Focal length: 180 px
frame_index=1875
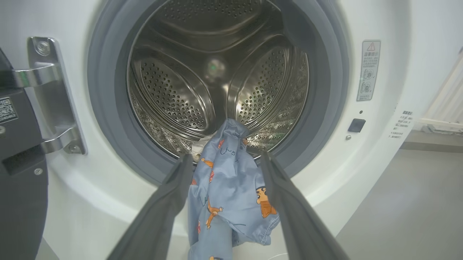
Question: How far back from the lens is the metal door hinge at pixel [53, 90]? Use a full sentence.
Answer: Looking through the camera, the metal door hinge at pixel [53, 90] is about 19.2 cm away.

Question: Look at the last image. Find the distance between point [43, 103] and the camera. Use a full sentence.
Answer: Looking through the camera, point [43, 103] is about 19.4 cm away.

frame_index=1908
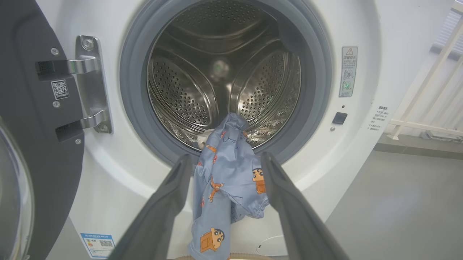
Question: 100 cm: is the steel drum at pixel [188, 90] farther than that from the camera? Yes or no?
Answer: No.

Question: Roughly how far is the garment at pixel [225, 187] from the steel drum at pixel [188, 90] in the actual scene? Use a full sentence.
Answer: Between the garment at pixel [225, 187] and the steel drum at pixel [188, 90], the distance is 44.2 cm.

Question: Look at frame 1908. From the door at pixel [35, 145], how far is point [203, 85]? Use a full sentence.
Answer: The door at pixel [35, 145] and point [203, 85] sit about 49.6 cm from each other.

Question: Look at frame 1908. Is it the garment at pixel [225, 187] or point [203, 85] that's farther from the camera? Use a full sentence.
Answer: Of the garment at pixel [225, 187] and point [203, 85], the one sitting further away is point [203, 85].

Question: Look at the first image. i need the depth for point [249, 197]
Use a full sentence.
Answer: Along the camera's viewing axis, point [249, 197] is 27.2 cm out.

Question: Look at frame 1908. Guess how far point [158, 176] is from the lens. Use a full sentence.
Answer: The distance between the lens and point [158, 176] is 35.8 cm.

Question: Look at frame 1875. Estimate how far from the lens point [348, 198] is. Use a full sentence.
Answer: The z-distance from the camera to point [348, 198] is 34.8 cm.

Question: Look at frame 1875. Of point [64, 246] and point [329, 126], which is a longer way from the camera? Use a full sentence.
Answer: Comparing how far point [64, 246] and point [329, 126] are from the camera, the farther is point [64, 246].

